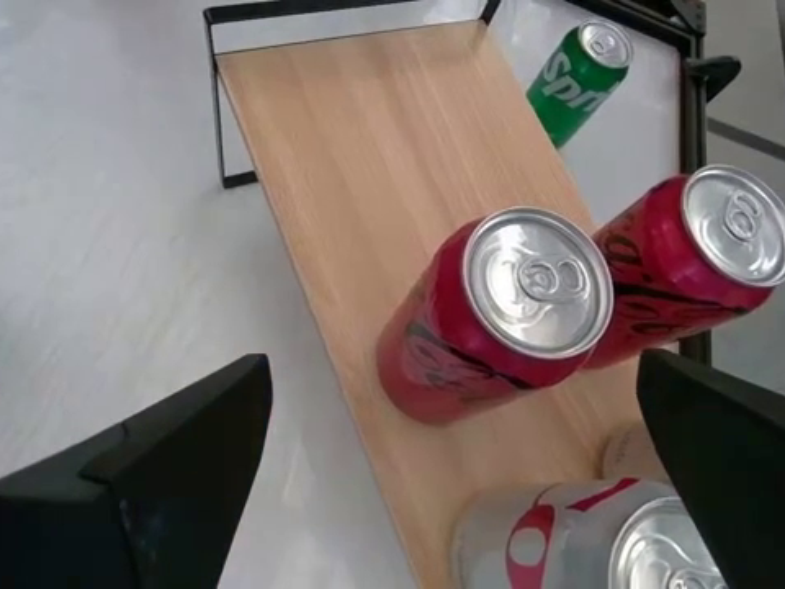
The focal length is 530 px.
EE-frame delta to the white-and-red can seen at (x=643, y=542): 6.3 centimetres to the right / 7.3 centimetres down / 2.9 centimetres forward
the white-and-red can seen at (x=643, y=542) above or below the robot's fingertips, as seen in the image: below
